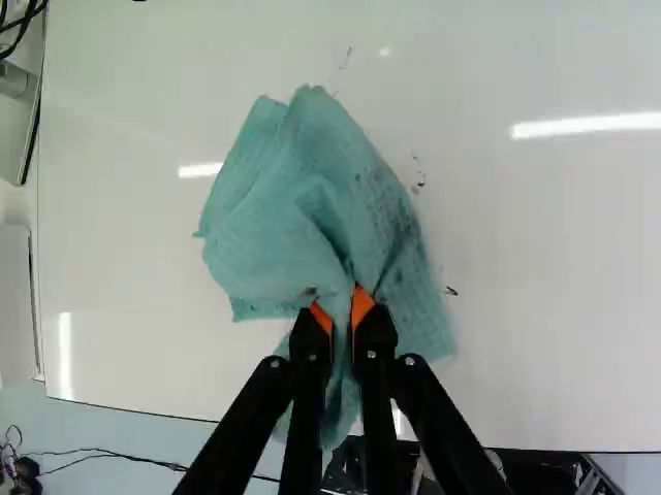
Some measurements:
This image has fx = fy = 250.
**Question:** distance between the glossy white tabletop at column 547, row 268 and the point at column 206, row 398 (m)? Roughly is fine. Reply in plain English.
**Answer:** Straight-line distance, the glossy white tabletop at column 547, row 268 to the point at column 206, row 398: 0.31 m.

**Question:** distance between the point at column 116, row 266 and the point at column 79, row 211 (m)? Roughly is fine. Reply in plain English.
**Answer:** Straight-line distance, the point at column 116, row 266 to the point at column 79, row 211: 0.09 m.

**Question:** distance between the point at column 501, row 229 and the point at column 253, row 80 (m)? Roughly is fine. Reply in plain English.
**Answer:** Straight-line distance, the point at column 501, row 229 to the point at column 253, row 80: 0.25 m.

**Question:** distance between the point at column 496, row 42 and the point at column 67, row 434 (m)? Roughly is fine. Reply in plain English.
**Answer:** Straight-line distance, the point at column 496, row 42 to the point at column 67, row 434: 2.52 m.

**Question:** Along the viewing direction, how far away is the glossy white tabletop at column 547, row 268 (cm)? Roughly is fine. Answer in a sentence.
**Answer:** The depth of the glossy white tabletop at column 547, row 268 is 17 cm.

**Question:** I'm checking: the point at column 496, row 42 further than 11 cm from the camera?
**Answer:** Yes

